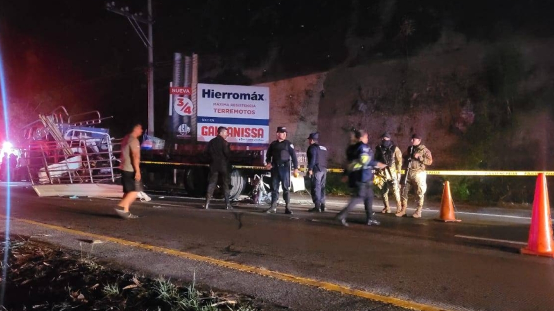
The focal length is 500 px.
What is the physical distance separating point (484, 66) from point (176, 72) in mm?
10157

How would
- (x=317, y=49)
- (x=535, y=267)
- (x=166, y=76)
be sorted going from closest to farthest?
(x=535, y=267) < (x=317, y=49) < (x=166, y=76)

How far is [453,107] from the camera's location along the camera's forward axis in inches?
580

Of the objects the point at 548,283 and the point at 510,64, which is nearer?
the point at 548,283

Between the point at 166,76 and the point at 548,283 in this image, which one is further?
the point at 166,76

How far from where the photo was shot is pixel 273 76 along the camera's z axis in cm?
1972

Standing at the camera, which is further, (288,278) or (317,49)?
(317,49)

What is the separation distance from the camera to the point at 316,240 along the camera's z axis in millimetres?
6883

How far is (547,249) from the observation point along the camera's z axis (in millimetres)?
6062

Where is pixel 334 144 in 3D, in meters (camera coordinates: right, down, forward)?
(2.01, -0.39, 17.41)

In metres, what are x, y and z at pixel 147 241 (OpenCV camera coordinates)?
(-1.75, 1.16, 6.68)

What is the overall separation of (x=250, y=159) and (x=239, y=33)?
1137 cm

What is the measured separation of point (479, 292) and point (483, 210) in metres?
7.37

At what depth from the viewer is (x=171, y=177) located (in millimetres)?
14263

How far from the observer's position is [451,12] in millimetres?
15261

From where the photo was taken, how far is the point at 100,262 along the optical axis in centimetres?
535

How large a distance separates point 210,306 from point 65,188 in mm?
9667

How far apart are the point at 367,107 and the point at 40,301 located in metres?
13.8

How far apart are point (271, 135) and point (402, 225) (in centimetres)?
1152

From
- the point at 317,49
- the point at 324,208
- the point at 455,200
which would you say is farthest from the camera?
the point at 317,49

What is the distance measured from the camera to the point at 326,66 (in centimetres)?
1809

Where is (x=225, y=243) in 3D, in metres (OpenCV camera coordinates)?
(-0.69, 1.17, 6.62)

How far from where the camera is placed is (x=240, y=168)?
12334mm
